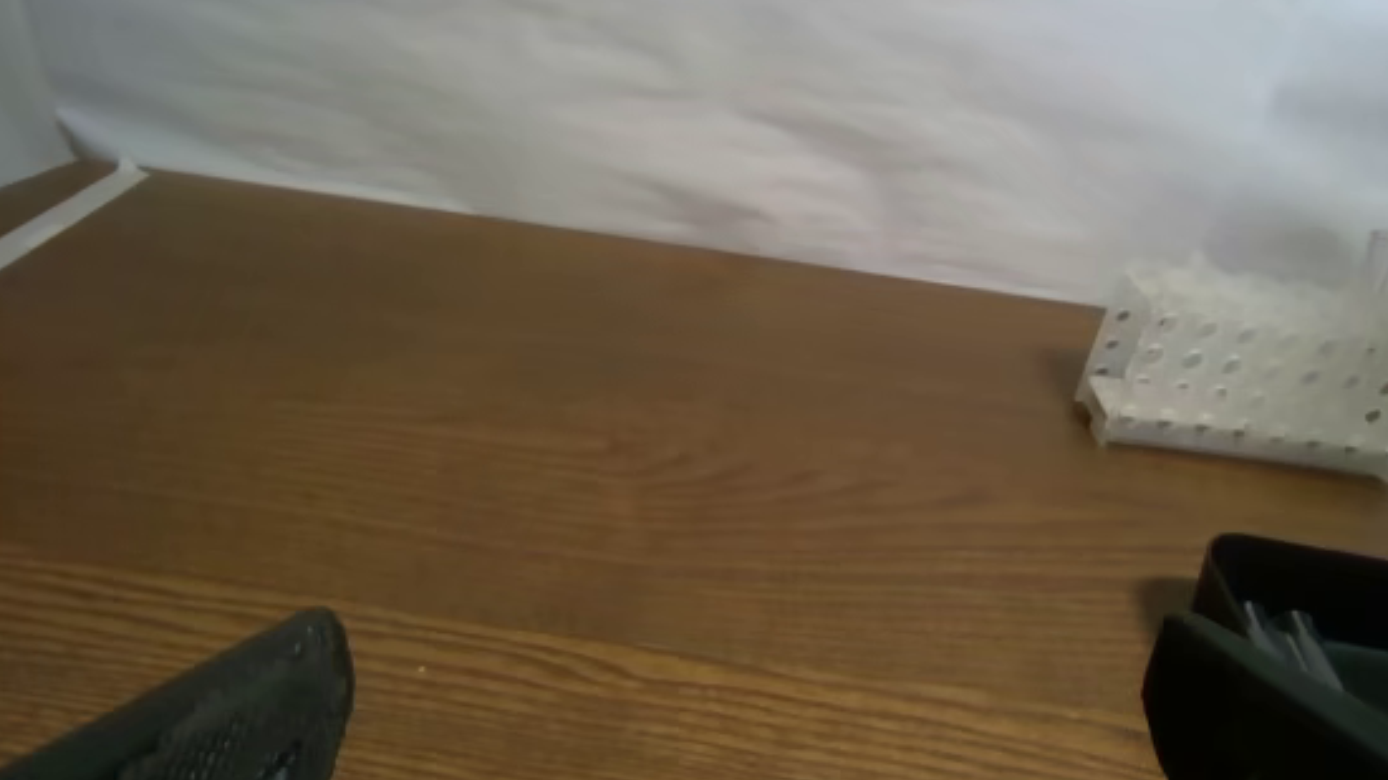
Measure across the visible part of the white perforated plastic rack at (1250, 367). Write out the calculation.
Actual size ≈ 10.1 cm
Edge pixels: (1269, 461), (1292, 283)
Apparent size = √((1292 − 1269)² + (461 − 283)²) = 179 px
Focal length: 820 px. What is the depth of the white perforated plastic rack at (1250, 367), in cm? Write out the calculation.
Distance = focal length × actual size / apparent size = 820 × 10.1 / 179 = 46.3 cm
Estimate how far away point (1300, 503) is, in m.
0.43
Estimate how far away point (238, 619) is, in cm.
29.3
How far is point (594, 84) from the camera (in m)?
0.57
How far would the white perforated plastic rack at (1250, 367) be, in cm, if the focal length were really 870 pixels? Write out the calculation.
Distance = focal length × actual size / apparent size = 870 × 10.1 / 179 = 49.1 cm
